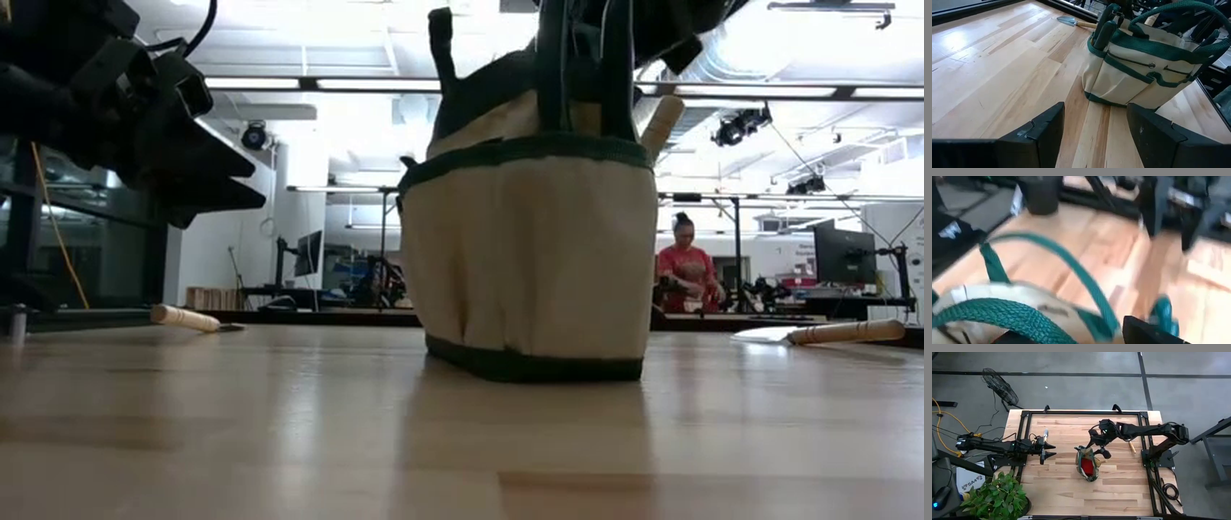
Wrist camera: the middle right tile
In this image, is the teal loop handle located at (1016, 323) less than 1.8 cm from the tips of the fingers? Return a boolean.
Answer: false
